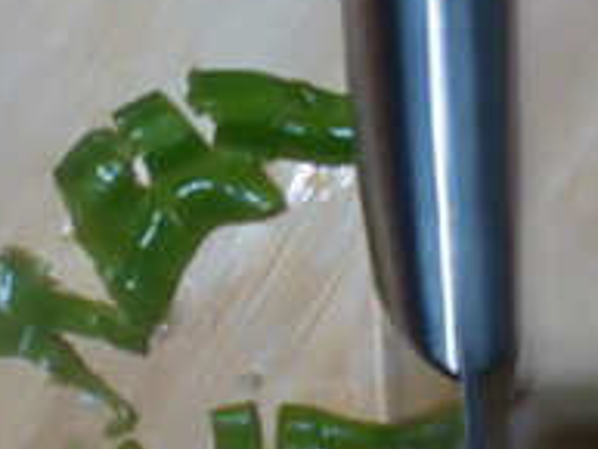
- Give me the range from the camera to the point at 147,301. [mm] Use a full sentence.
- The camera is separated from the point at 147,301 by 252 millimeters.
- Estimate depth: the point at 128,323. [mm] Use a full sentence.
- From the viewpoint of this photo, the point at 128,323 is 253 millimeters away.
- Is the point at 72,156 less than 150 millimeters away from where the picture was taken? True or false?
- false
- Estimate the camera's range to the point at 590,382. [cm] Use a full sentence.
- The camera sees the point at 590,382 at a depth of 25.4 centimeters.
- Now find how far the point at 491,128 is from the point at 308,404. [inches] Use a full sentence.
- The estimated distance from the point at 491,128 to the point at 308,404 is 4.1 inches.
